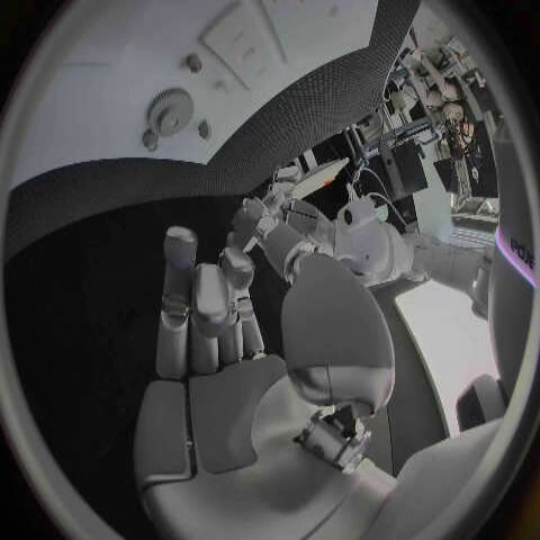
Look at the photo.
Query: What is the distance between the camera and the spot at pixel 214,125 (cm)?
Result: about 20.6 cm
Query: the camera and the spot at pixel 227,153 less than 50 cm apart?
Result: yes
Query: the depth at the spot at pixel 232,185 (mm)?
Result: about 524 mm
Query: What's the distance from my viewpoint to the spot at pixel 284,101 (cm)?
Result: about 23.3 cm
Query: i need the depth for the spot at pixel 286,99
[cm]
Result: about 22.8 cm
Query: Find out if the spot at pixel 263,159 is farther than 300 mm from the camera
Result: yes
